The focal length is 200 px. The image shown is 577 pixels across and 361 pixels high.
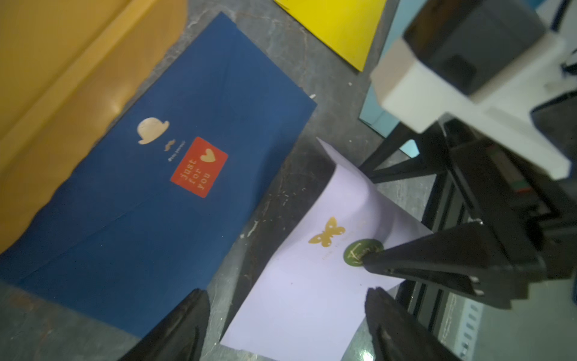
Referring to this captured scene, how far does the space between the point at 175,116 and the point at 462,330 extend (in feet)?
1.272

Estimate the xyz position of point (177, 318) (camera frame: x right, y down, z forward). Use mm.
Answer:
(-40, 47, 74)

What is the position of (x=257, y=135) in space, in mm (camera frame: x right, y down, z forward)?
(-25, -37, 173)

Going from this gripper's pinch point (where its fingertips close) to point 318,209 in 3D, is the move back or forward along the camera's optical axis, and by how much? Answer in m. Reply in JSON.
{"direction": "forward", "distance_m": 0.036}

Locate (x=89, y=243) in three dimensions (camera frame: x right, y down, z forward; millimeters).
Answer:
(-124, 36, 126)

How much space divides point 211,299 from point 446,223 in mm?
277

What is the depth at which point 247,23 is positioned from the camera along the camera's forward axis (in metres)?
0.176

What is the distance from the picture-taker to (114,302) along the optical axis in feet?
0.423

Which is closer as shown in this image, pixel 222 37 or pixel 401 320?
pixel 401 320

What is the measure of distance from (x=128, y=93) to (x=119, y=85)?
1.6 cm

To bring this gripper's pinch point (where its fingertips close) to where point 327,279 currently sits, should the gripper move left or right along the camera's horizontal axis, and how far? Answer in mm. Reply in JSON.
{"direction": "right", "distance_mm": 32}

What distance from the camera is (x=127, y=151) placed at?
0.137 meters

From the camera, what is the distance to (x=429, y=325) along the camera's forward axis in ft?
0.780

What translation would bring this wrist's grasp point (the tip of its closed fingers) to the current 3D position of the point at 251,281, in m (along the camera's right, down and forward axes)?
(-0.028, 0.025, 0.067)

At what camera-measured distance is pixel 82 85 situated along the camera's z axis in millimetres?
88

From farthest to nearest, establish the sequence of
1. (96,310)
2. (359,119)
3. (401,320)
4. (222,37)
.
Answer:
(359,119)
(222,37)
(96,310)
(401,320)

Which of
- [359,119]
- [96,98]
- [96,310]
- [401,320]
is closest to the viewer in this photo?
[401,320]

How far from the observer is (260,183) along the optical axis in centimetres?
17.1

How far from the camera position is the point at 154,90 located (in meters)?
0.146

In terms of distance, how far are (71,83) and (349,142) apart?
0.200m

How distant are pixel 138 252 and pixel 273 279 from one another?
9.4 cm

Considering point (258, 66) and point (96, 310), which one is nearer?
point (96, 310)

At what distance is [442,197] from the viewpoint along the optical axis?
251 millimetres

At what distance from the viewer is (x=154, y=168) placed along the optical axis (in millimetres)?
142

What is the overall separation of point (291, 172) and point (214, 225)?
76 millimetres

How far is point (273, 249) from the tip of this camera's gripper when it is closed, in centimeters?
7.7

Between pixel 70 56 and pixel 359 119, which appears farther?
pixel 359 119
